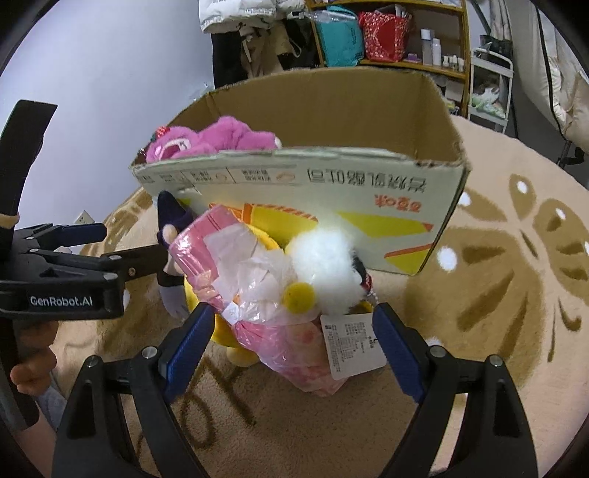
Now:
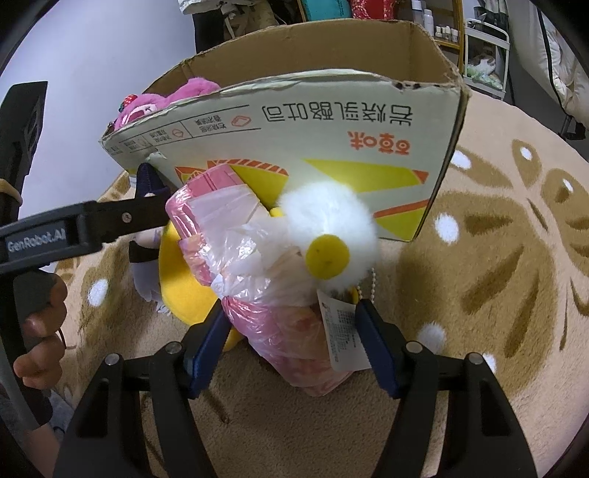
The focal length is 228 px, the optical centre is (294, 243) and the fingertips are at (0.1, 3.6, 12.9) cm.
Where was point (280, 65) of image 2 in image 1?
[301, 107]
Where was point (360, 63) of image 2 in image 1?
[373, 110]
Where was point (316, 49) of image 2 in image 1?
[336, 95]
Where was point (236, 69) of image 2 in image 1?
[259, 107]
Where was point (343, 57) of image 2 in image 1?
[359, 105]
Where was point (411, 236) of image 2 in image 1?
[416, 271]
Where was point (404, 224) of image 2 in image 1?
[410, 262]
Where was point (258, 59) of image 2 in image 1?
[282, 100]
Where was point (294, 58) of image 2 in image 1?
[314, 102]
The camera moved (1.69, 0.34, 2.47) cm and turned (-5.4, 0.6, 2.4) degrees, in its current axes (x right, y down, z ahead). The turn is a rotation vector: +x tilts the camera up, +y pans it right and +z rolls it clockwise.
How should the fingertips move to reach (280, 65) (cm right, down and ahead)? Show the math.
Match in image 1: (301, 107)
Lens distortion: too large to triangulate
Depth ≈ 16.5 cm
Right of the camera ≈ -1.3 cm
Down from the camera ≈ -16.9 cm
From the fingertips = (right, down, depth) - fingertips = (-1.3, -16.9, 16.5) - (0.1, 3.6, 12.9) = (-1.4, -20.5, 3.6) cm
Between the fingers? no
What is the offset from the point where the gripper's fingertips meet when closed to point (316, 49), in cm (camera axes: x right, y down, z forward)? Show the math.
Match in image 1: (336, 95)
Lens distortion: too large to triangulate
Depth ≈ 14.2 cm
Right of the camera ≈ 1.9 cm
Down from the camera ≈ -16.9 cm
From the fingertips = (right, down, depth) - fingertips = (1.9, -16.9, 14.2) - (0.1, 3.6, 12.9) = (1.8, -20.5, 1.3) cm
Between the fingers? no
